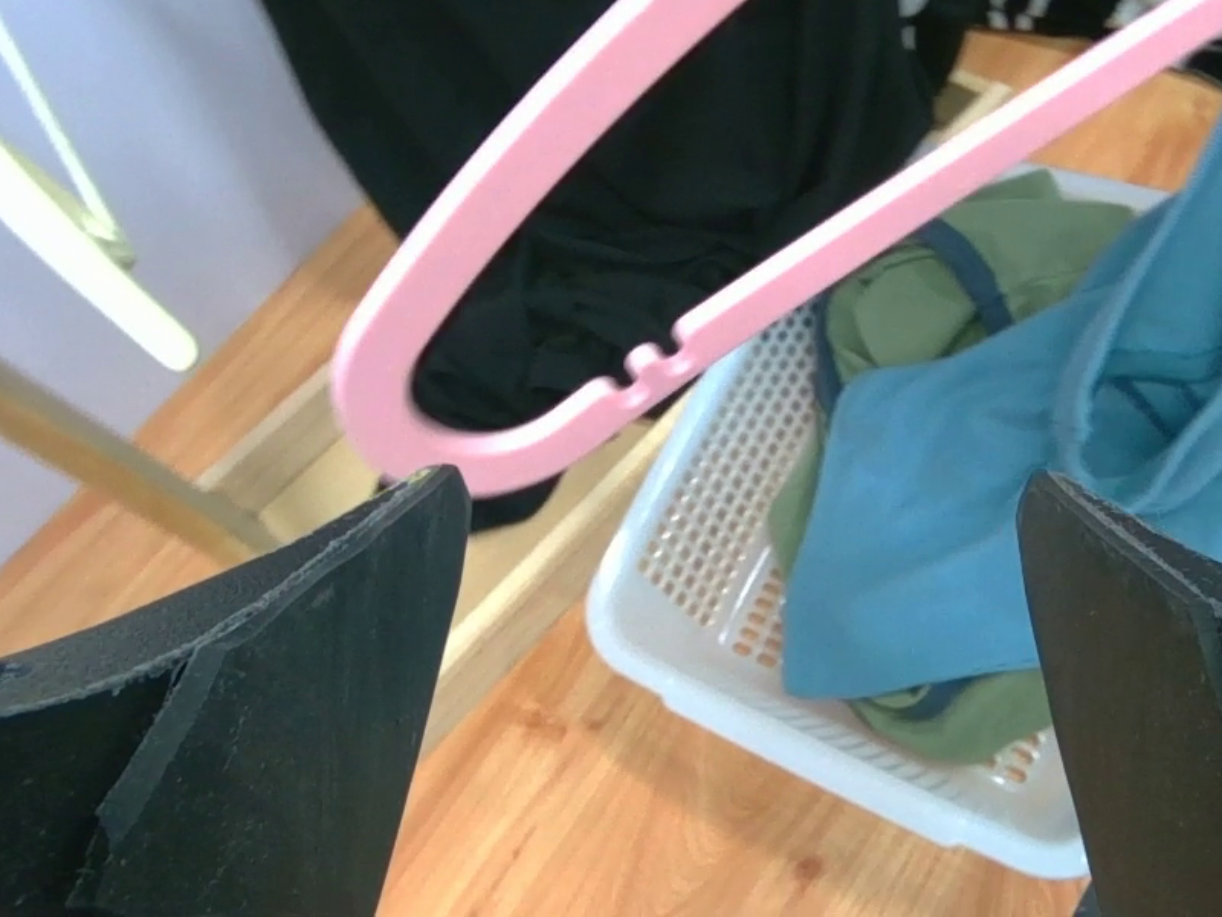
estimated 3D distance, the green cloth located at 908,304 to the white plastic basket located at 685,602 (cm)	20.3
